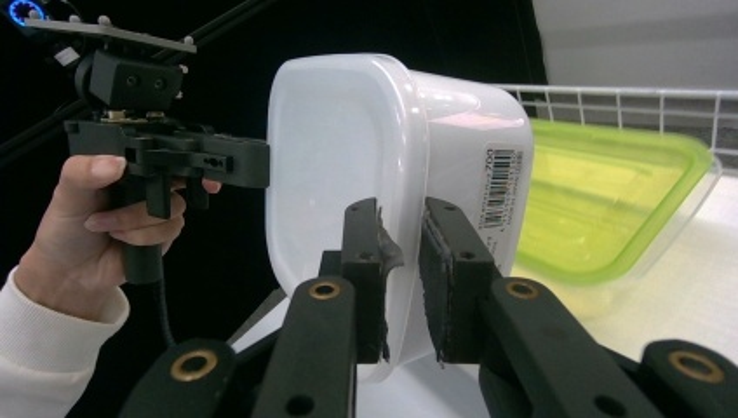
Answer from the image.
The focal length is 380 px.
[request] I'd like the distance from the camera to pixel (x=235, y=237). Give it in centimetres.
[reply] approx. 130.2 centimetres
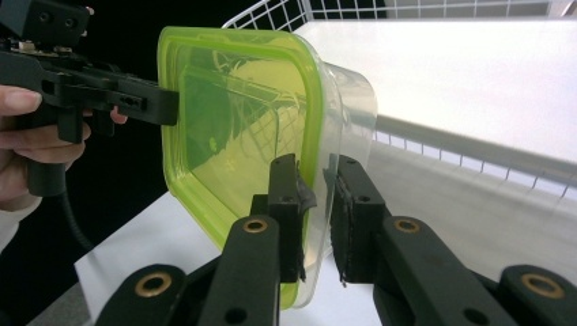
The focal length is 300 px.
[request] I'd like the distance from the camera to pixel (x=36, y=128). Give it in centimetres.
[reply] approx. 20.2 centimetres
